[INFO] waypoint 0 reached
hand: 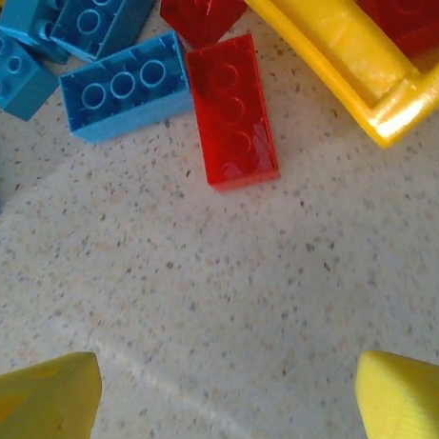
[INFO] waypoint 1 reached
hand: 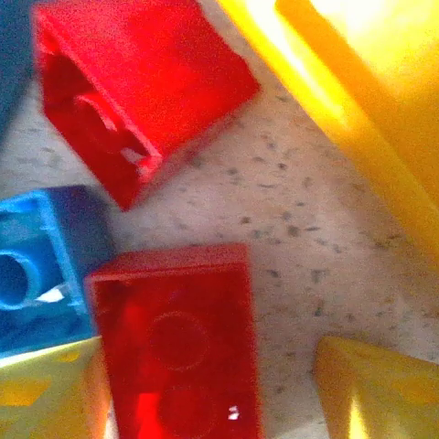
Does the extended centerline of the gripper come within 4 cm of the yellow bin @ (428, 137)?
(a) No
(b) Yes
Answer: (a) No
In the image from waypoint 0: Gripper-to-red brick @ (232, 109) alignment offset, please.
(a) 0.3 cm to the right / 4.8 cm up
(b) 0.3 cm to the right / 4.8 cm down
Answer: (a) 0.3 cm to the right / 4.8 cm up
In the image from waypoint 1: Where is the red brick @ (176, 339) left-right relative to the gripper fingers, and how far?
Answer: 0.8 cm to the left
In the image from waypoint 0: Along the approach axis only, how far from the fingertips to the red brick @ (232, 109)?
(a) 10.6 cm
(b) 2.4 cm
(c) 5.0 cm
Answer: (a) 10.6 cm
